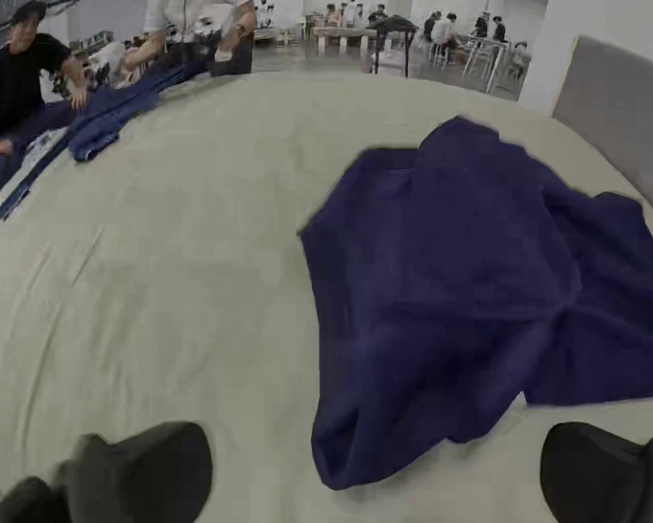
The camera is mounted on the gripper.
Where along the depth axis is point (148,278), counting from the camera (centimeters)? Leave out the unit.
24.1
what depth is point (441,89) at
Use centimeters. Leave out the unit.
77.1
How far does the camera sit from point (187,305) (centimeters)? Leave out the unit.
22.2
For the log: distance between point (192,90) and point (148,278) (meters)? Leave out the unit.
0.783
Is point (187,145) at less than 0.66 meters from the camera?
yes
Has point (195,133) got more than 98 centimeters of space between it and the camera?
no
